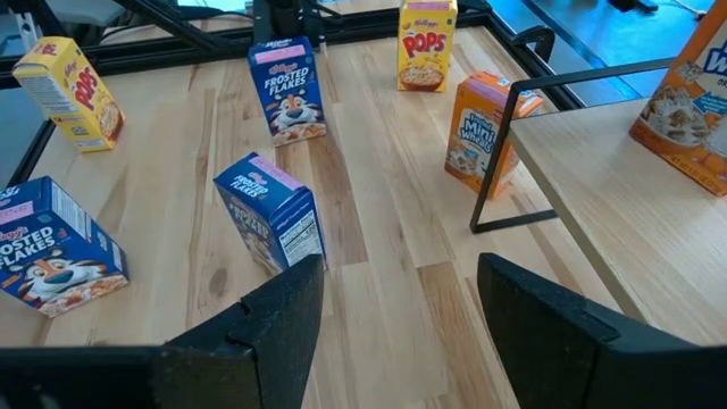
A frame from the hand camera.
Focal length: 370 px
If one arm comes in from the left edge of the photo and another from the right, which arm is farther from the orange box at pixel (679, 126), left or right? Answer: left
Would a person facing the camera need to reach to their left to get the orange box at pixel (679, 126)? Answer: yes
